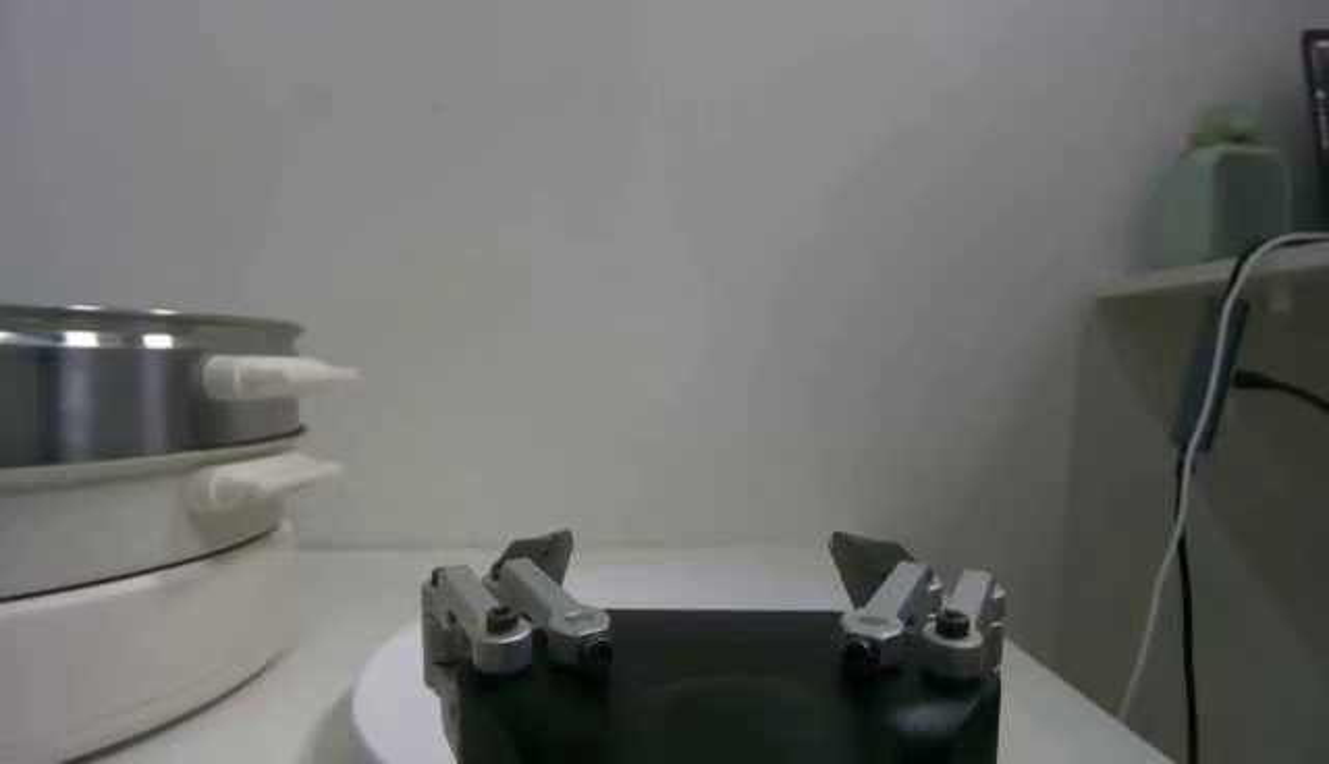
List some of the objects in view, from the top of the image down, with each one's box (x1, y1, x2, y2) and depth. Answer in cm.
white electric steamer pot: [0, 305, 357, 764], 33.6 cm
black cable: [1233, 370, 1329, 415], 59.0 cm
white round plate: [353, 623, 455, 764], 34.2 cm

